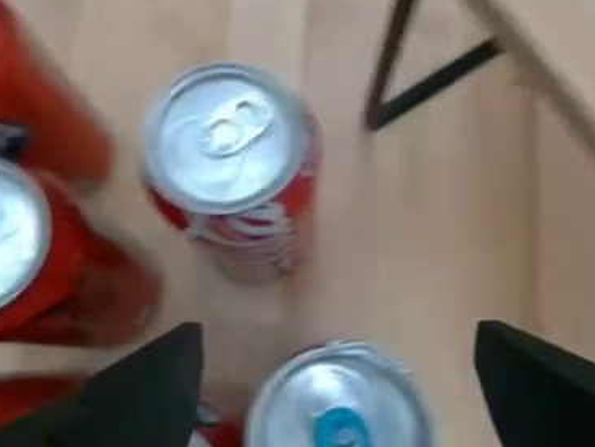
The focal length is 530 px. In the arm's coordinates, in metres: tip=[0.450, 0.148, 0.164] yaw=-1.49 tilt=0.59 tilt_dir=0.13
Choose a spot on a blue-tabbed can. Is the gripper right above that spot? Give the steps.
Blue-tabbed can: at (337, 438)
Going straight down, the gripper lands at: (340, 349)
Offset right in the image: about -0.001 m
Offset up in the image: about -0.024 m
Image right, in the arm's axes = (cos(yaw), sin(yaw)) = (cos(-1.49), sin(-1.49)) = (0.081, -0.997)
Image up, in the arm's axes = (-sin(yaw), cos(yaw)) = (0.997, 0.081)
Move = offset right * image right + offset up * image up = -0.001 * (0.081, -0.997) + (-0.024) * (0.997, 0.081) = (-0.024, -0.001) m
Target = tip + move = (0.450, 0.148) + (-0.024, -0.001) = (0.426, 0.147) m
Length of the move = sqrt((-0.024)^2 + (-0.001)^2) = 0.024 m
Lined up (within 0.02 m)? 0.024 >= 0.02, so no
